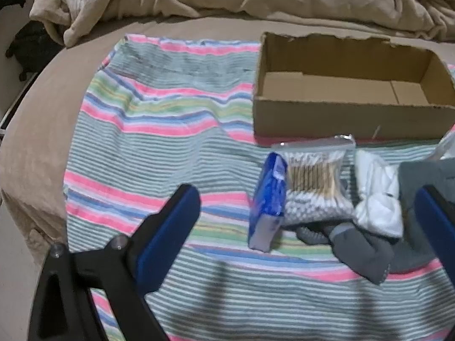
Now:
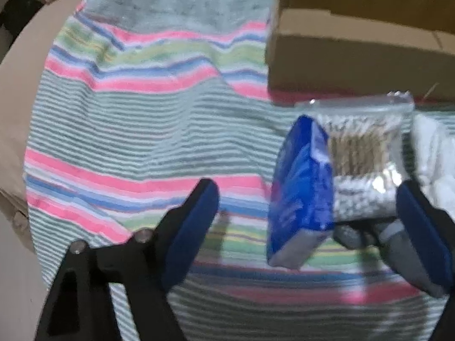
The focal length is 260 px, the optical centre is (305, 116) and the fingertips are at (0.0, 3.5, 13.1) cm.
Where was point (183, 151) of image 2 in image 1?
[194, 177]
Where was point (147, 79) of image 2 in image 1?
[165, 125]
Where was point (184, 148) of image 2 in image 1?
[195, 175]
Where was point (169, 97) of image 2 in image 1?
[182, 140]
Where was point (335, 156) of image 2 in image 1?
[294, 179]
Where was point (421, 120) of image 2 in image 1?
[361, 155]
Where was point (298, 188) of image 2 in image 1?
[263, 195]
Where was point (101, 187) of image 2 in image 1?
[130, 202]
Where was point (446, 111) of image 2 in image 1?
[392, 147]
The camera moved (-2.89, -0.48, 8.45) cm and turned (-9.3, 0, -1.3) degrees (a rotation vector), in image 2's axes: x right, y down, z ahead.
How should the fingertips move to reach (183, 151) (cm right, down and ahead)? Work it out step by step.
Match in image 1: (194, 177)
Lens distortion: too large to triangulate
Depth by eye ~ 17.1 cm
Right of the camera ~ -8.8 cm
Down from the camera ~ 2.6 cm
From the fingertips = (right, down, depth) - fingertips = (-8.8, 2.6, 17.1) - (0.0, 3.5, 13.1) = (-8.8, -0.9, 4.0) cm
Would closing now pinch that exact spot? no
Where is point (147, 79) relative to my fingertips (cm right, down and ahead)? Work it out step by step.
Match in image 1: (165, 125)
Lens distortion: too large to triangulate
Depth by eye ~ 21.3 cm
Right of the camera ~ -15.1 cm
Down from the camera ~ -3.5 cm
From the fingertips = (right, down, depth) - fingertips = (-15.1, -3.5, 21.3) - (0.0, 3.5, 13.1) = (-15.1, -7.0, 8.2) cm
Would closing now pinch that exact spot? no
